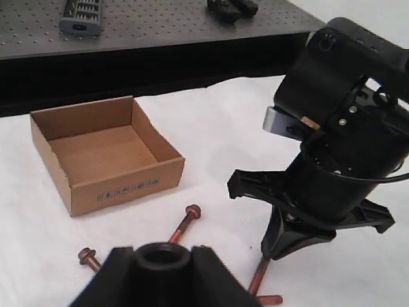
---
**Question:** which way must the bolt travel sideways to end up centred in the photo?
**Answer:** Right

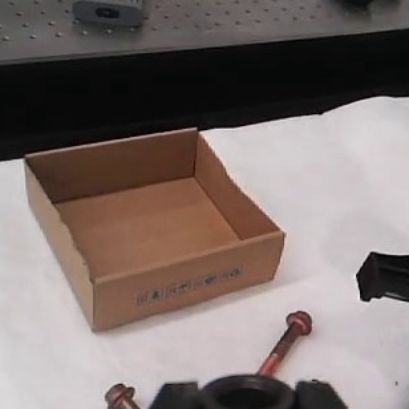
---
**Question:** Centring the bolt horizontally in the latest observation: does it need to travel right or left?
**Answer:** Right

